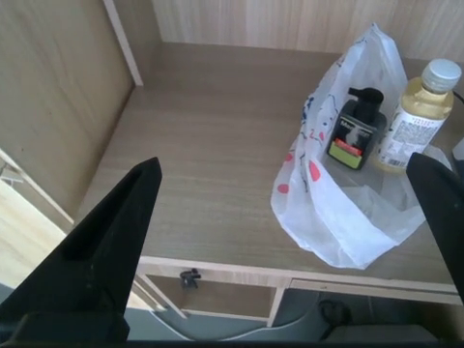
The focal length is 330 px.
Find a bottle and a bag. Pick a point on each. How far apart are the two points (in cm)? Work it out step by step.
Bottle: at (425, 101), depth ≈ 39.4 cm
Bag: at (348, 213), depth ≈ 36.6 cm
Gap across the image ≈ 17.0 cm
Depth gap = 39.4 − 36.6 = 2.8 cm
Total distance = √(gap across the image² + depth gap²) = √(17.0² + 2.8²) = 17.2 cm
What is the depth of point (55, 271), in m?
0.08
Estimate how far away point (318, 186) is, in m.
0.39
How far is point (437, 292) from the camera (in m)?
0.46
